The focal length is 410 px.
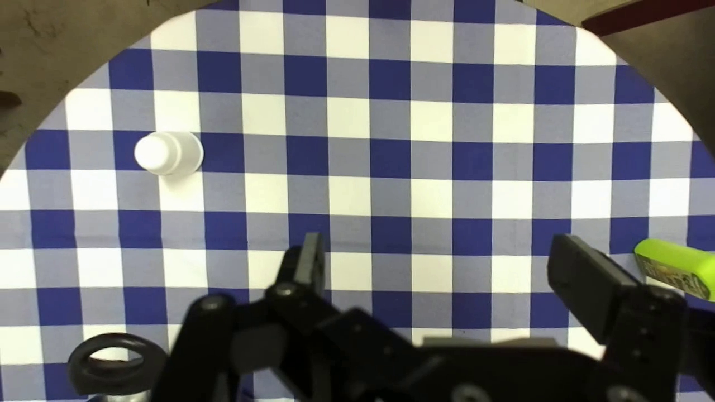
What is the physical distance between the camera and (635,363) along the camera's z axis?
0.08m

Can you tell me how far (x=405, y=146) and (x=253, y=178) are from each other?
16.2cm

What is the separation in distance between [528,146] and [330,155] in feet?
0.69

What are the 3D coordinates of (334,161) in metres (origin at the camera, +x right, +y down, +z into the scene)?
(-0.024, -0.042, 0.426)

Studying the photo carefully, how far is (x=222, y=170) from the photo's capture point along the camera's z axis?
1.377 feet

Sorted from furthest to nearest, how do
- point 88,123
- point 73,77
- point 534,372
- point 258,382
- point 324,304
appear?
point 73,77 → point 258,382 → point 88,123 → point 324,304 → point 534,372

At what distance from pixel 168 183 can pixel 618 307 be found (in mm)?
404

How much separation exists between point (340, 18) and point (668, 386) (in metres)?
0.41

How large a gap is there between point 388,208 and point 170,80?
0.26 metres

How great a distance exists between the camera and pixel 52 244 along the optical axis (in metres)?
0.42

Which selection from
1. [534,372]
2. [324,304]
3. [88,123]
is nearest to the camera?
[534,372]

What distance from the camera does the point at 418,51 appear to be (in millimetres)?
421

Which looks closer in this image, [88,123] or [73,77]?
[88,123]

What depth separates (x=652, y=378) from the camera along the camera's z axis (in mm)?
78

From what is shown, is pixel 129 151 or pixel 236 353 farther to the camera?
pixel 129 151

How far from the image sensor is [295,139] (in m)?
0.42

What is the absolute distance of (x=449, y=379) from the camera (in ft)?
0.25

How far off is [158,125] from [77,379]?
237 millimetres

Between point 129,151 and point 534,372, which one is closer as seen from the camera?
point 534,372

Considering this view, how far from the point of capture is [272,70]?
0.41 meters

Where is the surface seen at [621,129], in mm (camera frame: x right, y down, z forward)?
(284, -78, 441)

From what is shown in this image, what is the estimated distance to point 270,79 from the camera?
0.42 meters

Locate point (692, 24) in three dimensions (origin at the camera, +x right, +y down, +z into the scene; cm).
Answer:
(98.0, -51.9, 120.2)
